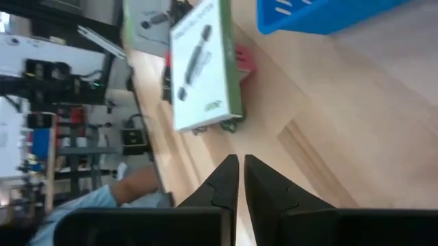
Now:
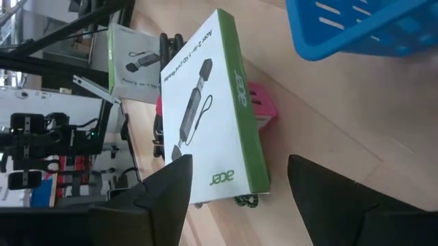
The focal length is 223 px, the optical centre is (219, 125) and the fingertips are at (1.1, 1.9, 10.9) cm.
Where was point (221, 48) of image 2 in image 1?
[217, 17]
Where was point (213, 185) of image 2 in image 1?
[206, 111]
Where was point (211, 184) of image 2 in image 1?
[205, 110]
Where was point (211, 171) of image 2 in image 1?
[206, 102]
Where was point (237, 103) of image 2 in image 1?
[226, 58]
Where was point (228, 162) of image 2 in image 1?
[217, 96]
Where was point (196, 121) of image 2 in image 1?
[197, 69]
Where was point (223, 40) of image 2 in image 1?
[220, 11]
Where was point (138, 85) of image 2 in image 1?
[150, 41]
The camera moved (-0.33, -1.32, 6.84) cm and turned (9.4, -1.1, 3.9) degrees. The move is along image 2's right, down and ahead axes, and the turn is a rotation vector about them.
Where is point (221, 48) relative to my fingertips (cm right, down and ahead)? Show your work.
Same point in image 1: (217, 17)
Lens distortion: small
Without the rotation = (217, 17) rotated by (-9.4, 1.1, -3.9) degrees = (216, 59)
Parallax in y = 59 - 48 = 11 px
Pixels from centre = 59 - 125 = -66 px
Depth = (focal length * move down - pixels from centre * move ahead) / parallax = (223 * (-1.32) - (-66) * 6.84) / 11 = (-294.36 - (-451.44)) / 11 = 157.08 / 11 = 14.3 cm
Right of the camera = (x - centre x) * depth / focal length = (221 - 219) * 14.3 / 223 = 0.1 cm
Down from the camera = (y - centre y) * depth / focal length = (48 - 125) * 14.3 / 223 = -4.9 cm
From the fingertips = (right, down, depth) - fingertips = (0.1, -4.9, 14.3) - (1.1, 1.9, 10.9) = (-1.0, -6.8, 3.4) cm
If I closed now, would that point be between the fingertips? no
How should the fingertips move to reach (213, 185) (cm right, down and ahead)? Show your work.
Same point in image 1: (206, 111)
Lens distortion: small
Without the rotation = (206, 111) rotated by (-9.4, 1.1, -3.9) degrees = (211, 148)
Parallax in y = 148 - 185 = -37 px
Pixels from centre = 148 - 125 = 23 px
Depth = (focal length * move down - pixels from centre * move ahead) / parallax = (223 * (-1.32) - 23 * 6.84) / (-37) = (-294.36 - 157.32) / (-37) = -451.68 / (-37) = 12.2 cm
Right of the camera = (x - centre x) * depth / focal length = (213 - 219) * 12.2 / 223 = -0.3 cm
Down from the camera = (y - centre y) * depth / focal length = (185 - 125) * 12.2 / 223 = 3.3 cm
From the fingertips = (right, down, depth) - fingertips = (-0.3, 3.3, 12.2) - (1.1, 1.9, 10.9) = (-1.4, 1.4, 1.3) cm
If I closed now, would that point be between the fingertips? no
